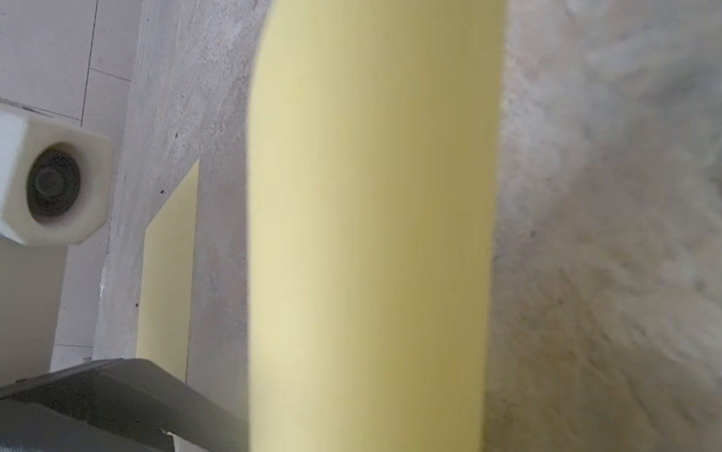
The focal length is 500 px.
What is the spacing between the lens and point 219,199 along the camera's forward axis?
24.5cm

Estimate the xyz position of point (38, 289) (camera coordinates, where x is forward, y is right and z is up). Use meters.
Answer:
(0.161, -0.105, -0.020)

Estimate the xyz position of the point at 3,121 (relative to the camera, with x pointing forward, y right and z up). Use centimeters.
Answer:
(13.4, -9.3, 2.4)

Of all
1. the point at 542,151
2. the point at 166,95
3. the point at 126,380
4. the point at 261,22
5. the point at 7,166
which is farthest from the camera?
the point at 166,95

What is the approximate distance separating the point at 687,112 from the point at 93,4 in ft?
2.468

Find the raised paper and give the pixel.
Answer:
(367, 276)

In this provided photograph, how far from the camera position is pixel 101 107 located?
2.176 ft

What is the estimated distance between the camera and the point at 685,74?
0.239ft

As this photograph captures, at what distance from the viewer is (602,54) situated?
8.5 centimetres

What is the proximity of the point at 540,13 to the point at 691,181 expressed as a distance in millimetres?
43

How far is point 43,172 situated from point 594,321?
0.145m

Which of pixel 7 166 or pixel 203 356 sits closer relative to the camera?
pixel 7 166

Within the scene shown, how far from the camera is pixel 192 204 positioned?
0.284 m

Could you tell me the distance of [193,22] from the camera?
1.125 ft

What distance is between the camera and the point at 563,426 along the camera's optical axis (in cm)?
7.7

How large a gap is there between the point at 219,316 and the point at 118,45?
571 mm

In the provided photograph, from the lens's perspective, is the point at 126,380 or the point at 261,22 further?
the point at 261,22

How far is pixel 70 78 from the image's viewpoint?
0.660 m
